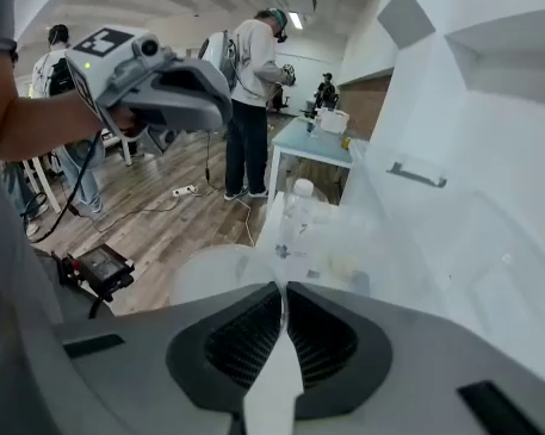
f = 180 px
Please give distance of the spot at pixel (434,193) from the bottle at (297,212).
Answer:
39.9 cm
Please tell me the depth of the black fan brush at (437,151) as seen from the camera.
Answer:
Not found
